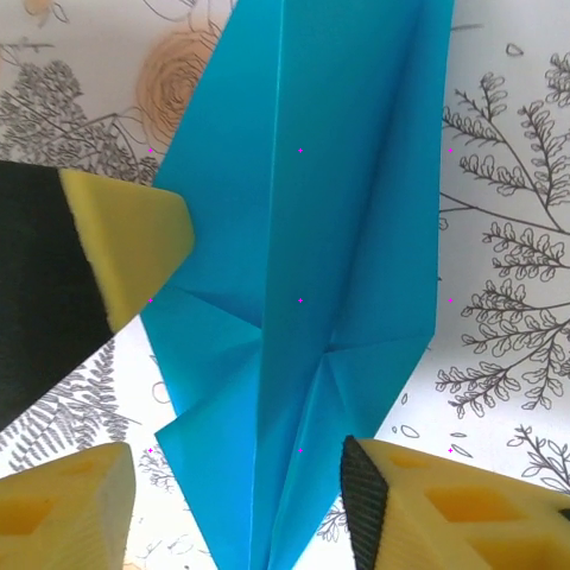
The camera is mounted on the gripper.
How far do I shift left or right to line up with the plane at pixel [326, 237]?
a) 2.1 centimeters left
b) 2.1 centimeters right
b
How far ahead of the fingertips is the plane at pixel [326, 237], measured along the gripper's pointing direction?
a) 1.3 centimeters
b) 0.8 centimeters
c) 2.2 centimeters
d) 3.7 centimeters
d
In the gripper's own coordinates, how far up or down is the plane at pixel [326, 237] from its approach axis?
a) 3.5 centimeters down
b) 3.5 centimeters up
b
